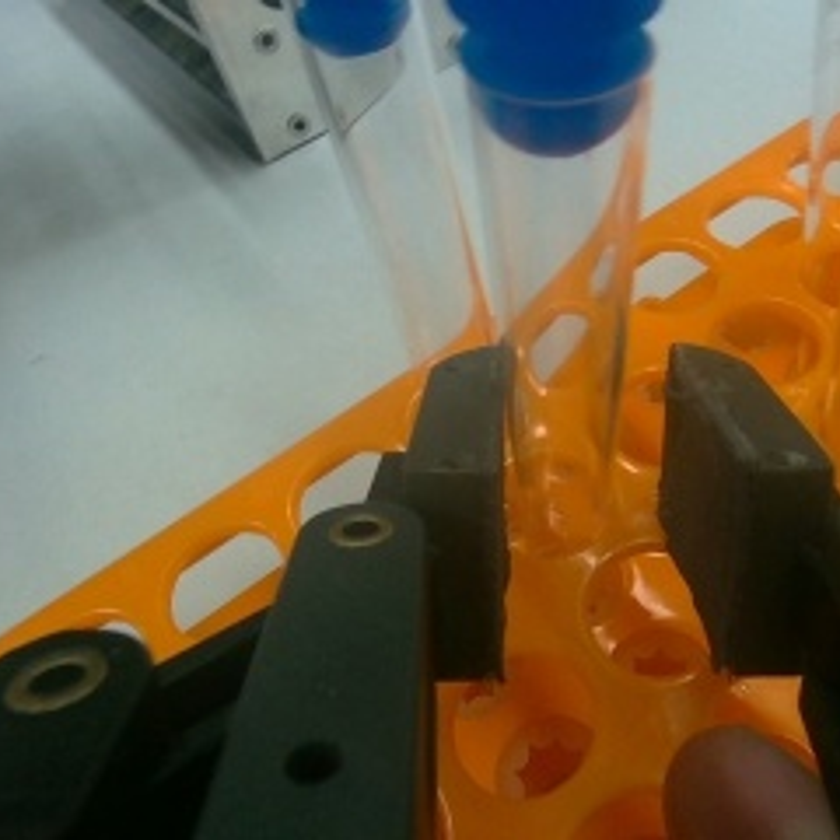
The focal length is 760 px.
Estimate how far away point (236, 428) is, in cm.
19.8
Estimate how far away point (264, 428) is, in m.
0.20
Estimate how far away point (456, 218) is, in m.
0.10
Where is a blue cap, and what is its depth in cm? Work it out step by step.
Pixel: (554, 54)
Edge pixels: (470, 78), (635, 78)
Span in the image = 635 - 470 = 165 px
Real span ≈ 1.0 cm
Depth = focal length · real span / span in the image = 760 · 1.0 / 165 = 4.6 cm
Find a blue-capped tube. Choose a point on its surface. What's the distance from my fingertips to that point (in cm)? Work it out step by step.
Where the fingertips would meet: pixel (591, 464), depth ≈ 11.2 cm
Blue-capped tube: pixel (365, 36), depth ≈ 8.0 cm
Ahead = object depth - fingertip depth = 8.0 - 11.2 = -3.2 cm
Right of the fingertips ≈ -2.6 cm
Down from the fingertips ≈ -4.7 cm
Distance = √(ahead² + right² + down²) = √((-3.2)² + (-2.6)² + (-4.7)²) = 6.3 cm
